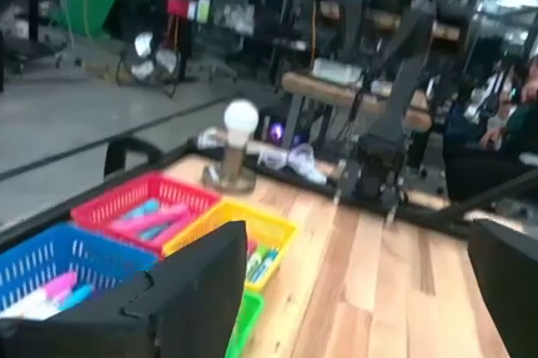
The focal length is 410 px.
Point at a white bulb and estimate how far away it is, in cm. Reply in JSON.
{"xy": [241, 115], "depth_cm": 69.1}
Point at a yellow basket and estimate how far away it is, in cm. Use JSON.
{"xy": [271, 230], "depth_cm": 55.0}
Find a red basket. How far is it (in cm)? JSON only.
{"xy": [96, 213], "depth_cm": 47.9}
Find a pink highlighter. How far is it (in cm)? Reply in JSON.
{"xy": [169, 213], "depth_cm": 53.7}
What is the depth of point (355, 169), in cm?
88.1
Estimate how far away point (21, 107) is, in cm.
307.8
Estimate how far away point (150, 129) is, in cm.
333.5
